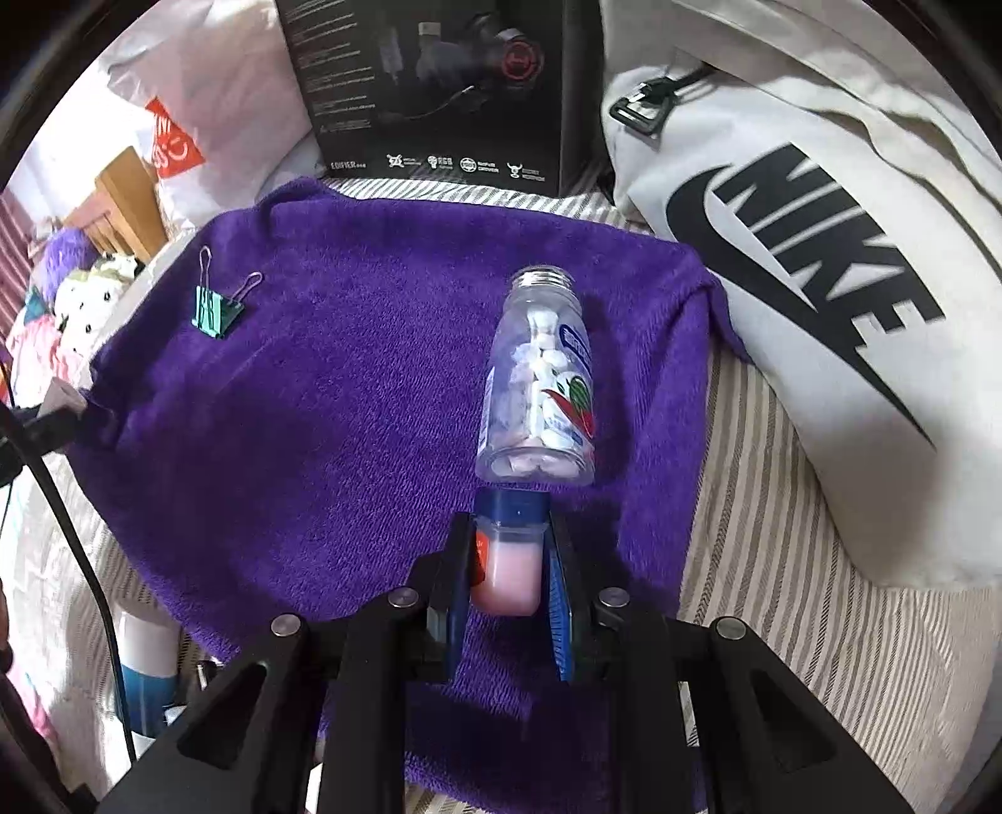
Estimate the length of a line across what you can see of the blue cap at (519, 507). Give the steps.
Real size ≈ 2.2 cm
Endpoints: (474, 504), (549, 509)
Size in pixels = sqrt((549 - 474)^2 + (509 - 504)^2) = 75 px
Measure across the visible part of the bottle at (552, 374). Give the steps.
Real size ≈ 3.4 cm
Endpoints: (488, 372), (591, 376)
Size in pixels = sqrt((591 - 488)^2 + (376 - 372)^2) = 103 px
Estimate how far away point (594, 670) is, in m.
0.064
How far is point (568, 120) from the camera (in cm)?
17.1
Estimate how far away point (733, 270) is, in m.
0.125
